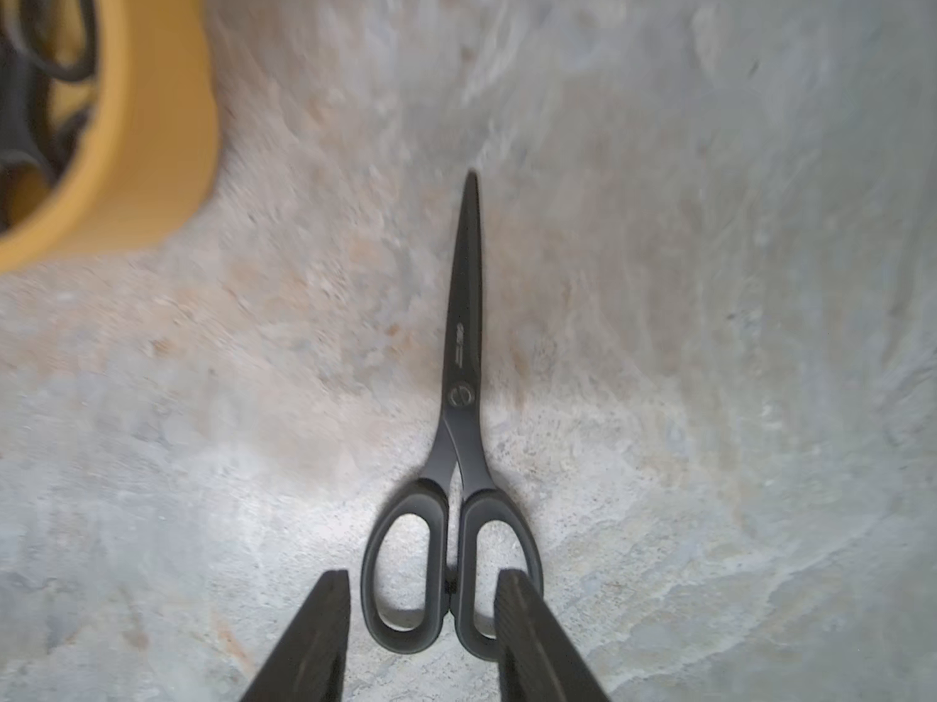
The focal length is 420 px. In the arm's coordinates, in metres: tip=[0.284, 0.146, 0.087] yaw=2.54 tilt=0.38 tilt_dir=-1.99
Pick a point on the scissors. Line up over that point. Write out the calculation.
Scissors: at (421, 499)
Going straight down, the gripper lands at: (437, 465)
Error right in the image: about -0.006 m
Error up in the image: about -0.012 m
Image right, in the arm's axes = (cos(yaw), sin(yaw)) = (cos(2.54), sin(2.54)) = (-0.824, 0.566)
Image up, in the arm's axes = (-sin(yaw), cos(yaw)) = (-0.566, -0.824)
Move = error right * image right + error up * image up = -0.006 * (-0.824, 0.566) + (-0.012) * (-0.566, -0.824) = (0.012, 0.006) m
New position = tip + move = (0.284, 0.146) + (0.012, 0.006) = (0.296, 0.152) m
Distance to move = sqrt(0.012^2 + 0.006^2) = 0.013 m
Lined up before moving (within 0.02 m)? 0.013 < 0.02, so yes
